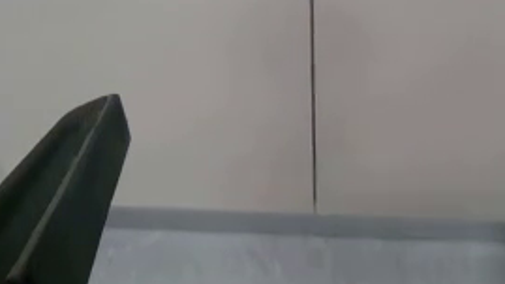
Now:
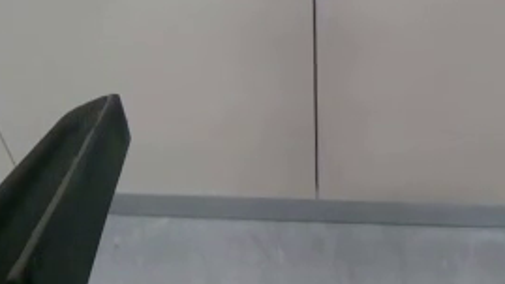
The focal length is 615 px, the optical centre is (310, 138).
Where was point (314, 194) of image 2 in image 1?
[311, 208]
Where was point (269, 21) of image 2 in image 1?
[265, 33]
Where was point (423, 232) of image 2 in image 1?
[422, 244]
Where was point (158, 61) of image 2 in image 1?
[151, 73]
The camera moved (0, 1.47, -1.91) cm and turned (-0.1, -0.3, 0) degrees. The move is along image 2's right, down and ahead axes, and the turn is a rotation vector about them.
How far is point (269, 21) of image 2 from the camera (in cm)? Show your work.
Same point in image 1: (265, 33)
Lens distortion: small
With the camera's turn undone = (265, 33) rotated by (0.1, 0.3, 0) degrees = (268, 32)
Disparity in y = 32 - 21 = 11 px
Pixels from centre = 32 - 138 = -106 px
Depth = (focal length * move down - pixels from centre * move ahead) / disparity = (615 * 1.47 - (-106) * (-1.91)) / 11 = (904.05 - 202.46) / 11 = 701.59 / 11 = 63.8 cm
